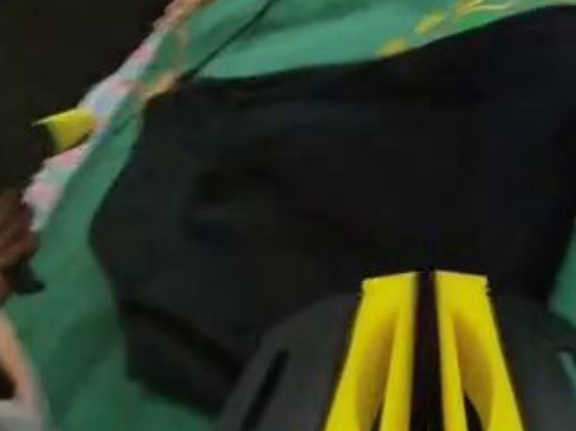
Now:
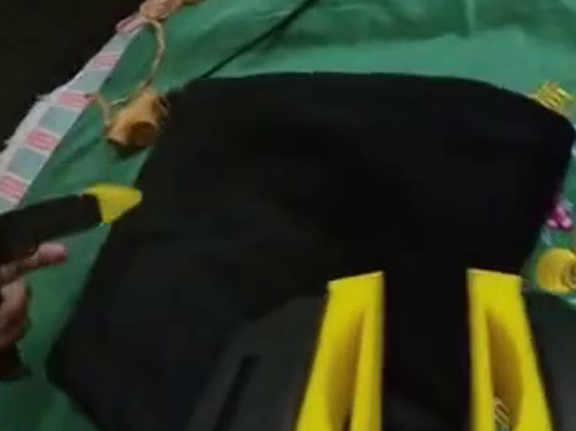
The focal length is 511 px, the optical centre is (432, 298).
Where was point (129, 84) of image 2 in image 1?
[160, 71]
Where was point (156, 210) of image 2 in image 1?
[143, 157]
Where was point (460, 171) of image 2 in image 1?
[286, 106]
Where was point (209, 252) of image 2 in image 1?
[162, 178]
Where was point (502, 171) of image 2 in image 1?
[310, 102]
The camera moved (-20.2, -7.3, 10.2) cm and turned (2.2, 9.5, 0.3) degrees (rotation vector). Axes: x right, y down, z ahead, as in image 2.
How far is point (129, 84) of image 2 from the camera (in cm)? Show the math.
Match in image 1: (160, 71)
Lens distortion: too large to triangulate
Estimated depth ≈ 71.6 cm
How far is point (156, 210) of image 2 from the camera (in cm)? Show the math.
Match in image 1: (143, 157)
Lens distortion: too large to triangulate
Estimated depth ≈ 37.6 cm
